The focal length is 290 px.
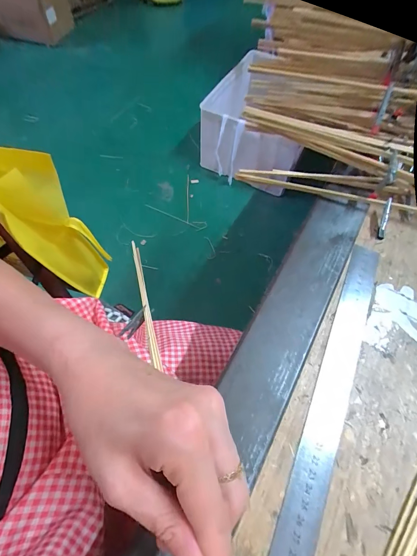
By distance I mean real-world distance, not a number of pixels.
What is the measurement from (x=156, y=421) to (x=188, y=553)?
0.190ft

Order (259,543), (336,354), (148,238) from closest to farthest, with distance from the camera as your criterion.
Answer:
1. (259,543)
2. (336,354)
3. (148,238)

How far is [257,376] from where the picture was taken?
24.8cm

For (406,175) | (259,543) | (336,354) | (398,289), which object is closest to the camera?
(259,543)

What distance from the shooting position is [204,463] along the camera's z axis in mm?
129

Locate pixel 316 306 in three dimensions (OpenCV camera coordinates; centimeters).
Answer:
(10.6, 2.8, 28.4)

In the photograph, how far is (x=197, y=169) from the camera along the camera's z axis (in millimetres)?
1328

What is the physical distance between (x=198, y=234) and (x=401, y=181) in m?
0.845

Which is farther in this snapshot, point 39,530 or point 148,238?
point 148,238

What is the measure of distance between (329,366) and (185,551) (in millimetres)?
182

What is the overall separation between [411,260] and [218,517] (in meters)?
0.311

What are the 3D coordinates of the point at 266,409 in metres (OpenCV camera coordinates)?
(0.047, 0.107, 0.235)

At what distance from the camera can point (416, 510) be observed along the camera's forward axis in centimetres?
20.9

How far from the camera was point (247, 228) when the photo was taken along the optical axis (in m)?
1.155

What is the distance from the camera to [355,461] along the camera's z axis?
22.4cm

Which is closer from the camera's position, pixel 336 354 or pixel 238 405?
pixel 238 405

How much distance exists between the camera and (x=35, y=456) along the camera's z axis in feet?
0.881

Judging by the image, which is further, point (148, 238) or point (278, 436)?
point (148, 238)

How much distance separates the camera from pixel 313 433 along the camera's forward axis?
0.233 m

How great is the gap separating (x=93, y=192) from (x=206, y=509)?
1436 mm

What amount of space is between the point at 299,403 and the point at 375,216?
0.242 m

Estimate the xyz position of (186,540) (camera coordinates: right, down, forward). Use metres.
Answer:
(-0.010, 0.118, 0.130)

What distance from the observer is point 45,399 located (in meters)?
0.306
